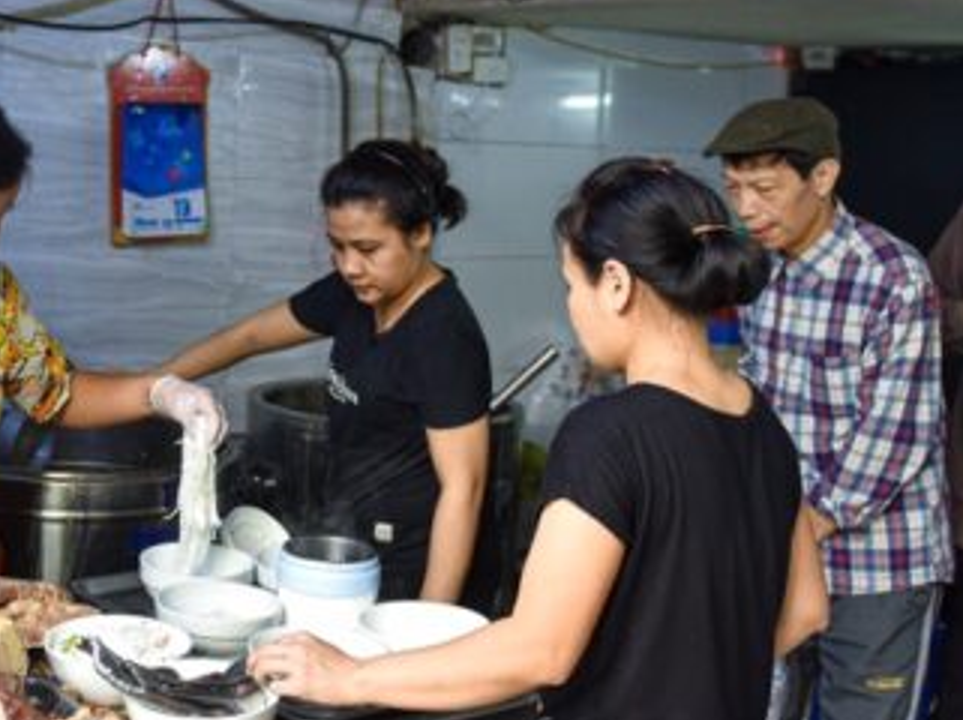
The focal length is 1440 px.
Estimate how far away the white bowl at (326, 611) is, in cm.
216.8
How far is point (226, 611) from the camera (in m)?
2.131
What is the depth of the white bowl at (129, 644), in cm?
202.3
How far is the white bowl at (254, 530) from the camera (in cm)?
253.1
